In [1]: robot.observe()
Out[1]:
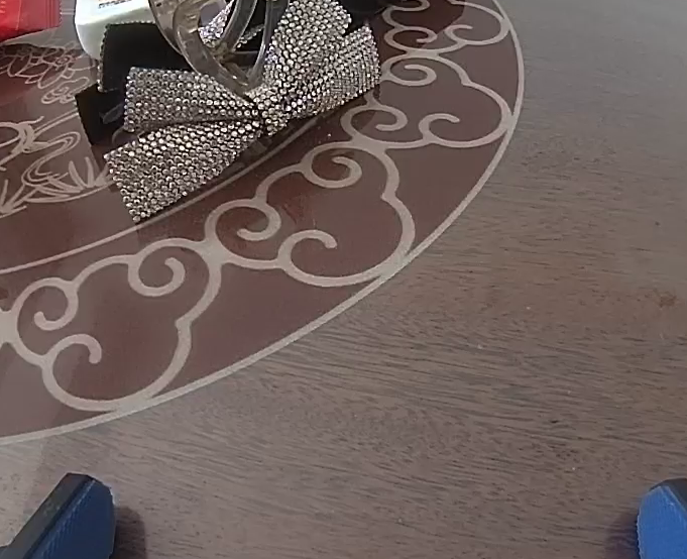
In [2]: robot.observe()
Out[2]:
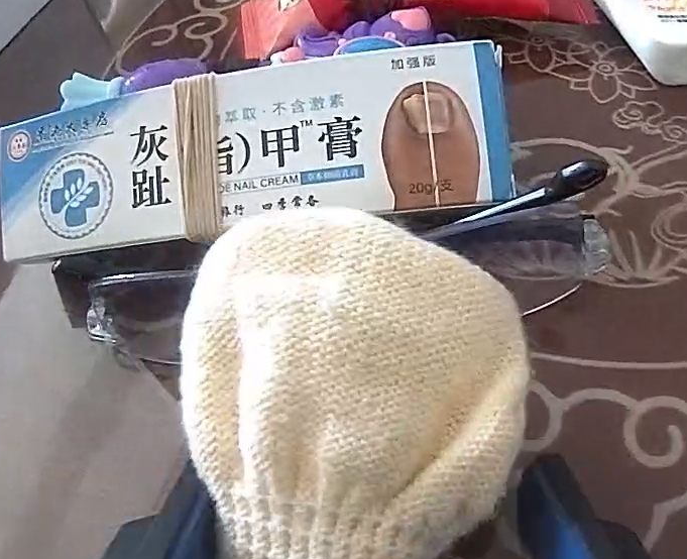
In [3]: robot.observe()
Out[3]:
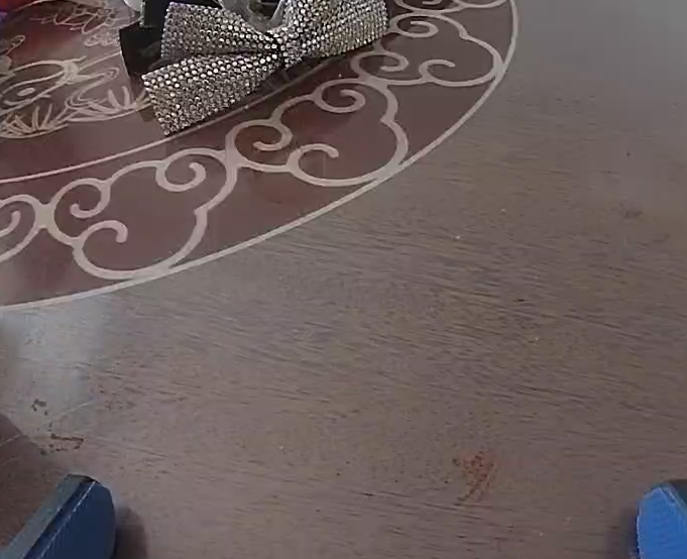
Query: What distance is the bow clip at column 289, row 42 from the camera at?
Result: 7.1 in
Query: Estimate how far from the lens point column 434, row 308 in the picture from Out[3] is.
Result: 5.5 in
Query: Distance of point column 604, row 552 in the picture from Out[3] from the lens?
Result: 4.1 in
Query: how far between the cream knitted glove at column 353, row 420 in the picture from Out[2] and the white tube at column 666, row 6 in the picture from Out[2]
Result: 7.1 in
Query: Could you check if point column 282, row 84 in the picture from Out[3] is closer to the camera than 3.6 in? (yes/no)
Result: no
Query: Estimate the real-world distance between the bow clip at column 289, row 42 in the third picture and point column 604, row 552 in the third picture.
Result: 6.3 in
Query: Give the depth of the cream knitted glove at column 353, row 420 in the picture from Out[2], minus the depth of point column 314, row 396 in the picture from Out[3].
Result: -1.5 in
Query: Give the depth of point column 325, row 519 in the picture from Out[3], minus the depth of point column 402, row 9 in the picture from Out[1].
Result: -4.5 in
